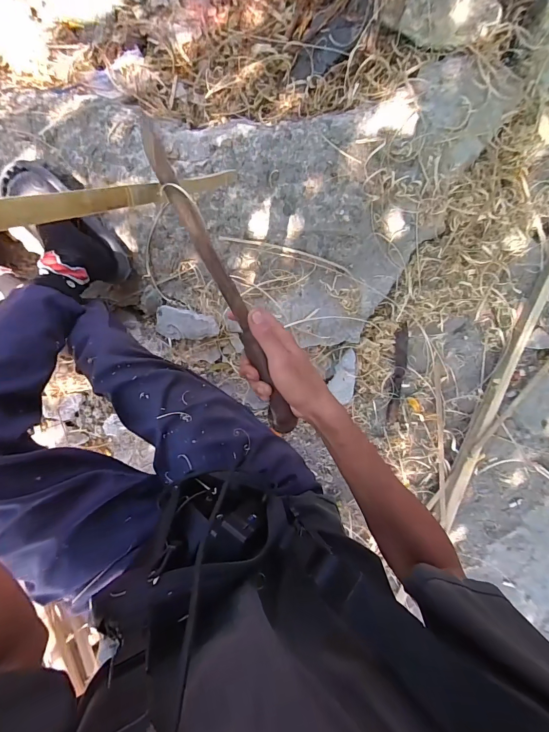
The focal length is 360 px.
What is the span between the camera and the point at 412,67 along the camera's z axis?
0.834 metres

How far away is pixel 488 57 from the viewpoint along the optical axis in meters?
0.777

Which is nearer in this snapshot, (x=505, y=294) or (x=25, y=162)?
(x=25, y=162)

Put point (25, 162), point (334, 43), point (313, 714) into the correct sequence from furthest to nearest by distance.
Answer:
point (334, 43) → point (25, 162) → point (313, 714)

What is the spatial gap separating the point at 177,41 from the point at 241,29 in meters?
0.169

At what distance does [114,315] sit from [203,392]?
1.372ft

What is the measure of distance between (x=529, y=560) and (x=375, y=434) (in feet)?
1.830

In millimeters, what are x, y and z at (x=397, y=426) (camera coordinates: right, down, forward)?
(312, 154, 905)

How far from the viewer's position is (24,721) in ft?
0.864

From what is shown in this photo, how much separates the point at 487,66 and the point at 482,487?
99.3 cm

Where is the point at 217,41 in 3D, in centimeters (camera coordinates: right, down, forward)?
(-14.5, -83.1, 91.5)

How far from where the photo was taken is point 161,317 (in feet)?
2.695

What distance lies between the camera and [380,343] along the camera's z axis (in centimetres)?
86.5

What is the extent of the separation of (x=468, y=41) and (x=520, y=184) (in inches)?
13.12

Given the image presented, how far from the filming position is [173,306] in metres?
0.846

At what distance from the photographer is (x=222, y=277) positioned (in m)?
0.422

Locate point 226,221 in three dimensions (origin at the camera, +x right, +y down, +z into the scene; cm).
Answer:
(-10.4, -31.6, 78.4)

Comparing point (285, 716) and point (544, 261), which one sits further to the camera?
point (544, 261)

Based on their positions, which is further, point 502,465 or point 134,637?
point 502,465

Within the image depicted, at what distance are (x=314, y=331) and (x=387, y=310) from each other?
19.9 cm

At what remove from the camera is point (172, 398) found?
568 mm

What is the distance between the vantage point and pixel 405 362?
87.8 cm

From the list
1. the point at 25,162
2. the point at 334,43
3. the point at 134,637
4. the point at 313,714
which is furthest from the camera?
the point at 334,43
